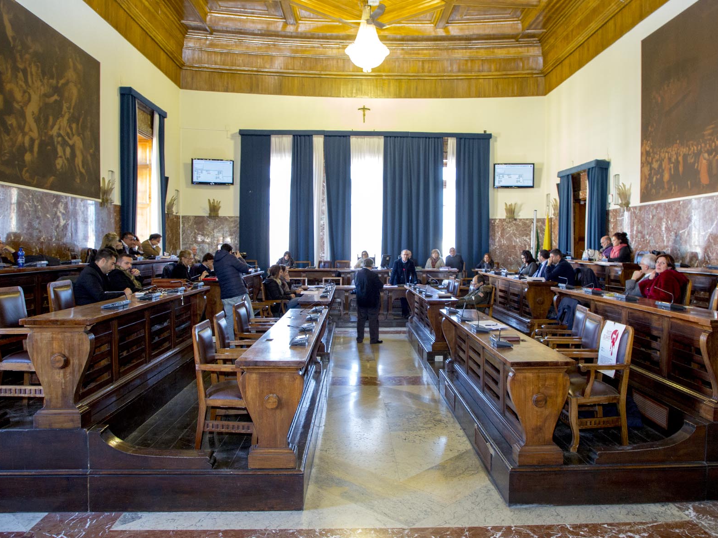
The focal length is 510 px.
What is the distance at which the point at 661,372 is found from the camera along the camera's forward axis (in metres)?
3.82

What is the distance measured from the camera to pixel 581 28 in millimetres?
10837

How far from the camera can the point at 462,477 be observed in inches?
134

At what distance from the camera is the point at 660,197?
828cm

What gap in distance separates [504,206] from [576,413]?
35.7 ft

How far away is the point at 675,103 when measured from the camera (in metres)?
7.86

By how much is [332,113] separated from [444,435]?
10916 millimetres

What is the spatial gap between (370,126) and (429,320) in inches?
324

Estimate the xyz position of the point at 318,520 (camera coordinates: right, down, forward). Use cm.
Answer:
(-23, 145, 291)

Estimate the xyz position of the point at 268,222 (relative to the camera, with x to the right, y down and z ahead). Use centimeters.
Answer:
(-237, -123, 1340)

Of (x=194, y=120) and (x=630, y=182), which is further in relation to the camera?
(x=194, y=120)

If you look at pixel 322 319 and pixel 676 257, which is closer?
pixel 322 319

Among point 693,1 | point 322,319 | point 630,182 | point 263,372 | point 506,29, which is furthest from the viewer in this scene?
point 506,29

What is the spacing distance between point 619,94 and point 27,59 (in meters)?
9.82

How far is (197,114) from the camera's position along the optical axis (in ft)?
43.2

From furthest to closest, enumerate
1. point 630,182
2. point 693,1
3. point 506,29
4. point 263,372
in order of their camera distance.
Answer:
point 506,29, point 630,182, point 693,1, point 263,372

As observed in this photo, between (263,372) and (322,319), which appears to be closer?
(263,372)

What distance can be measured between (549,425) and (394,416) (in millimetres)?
1856

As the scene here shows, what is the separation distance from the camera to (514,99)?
13.3 m

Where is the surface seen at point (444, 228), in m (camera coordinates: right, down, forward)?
(2.35, -1.10, 13.77)

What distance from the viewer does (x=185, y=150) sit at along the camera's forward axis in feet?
43.1

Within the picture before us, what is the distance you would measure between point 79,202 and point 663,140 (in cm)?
958

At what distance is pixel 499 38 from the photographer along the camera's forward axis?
12.8 m
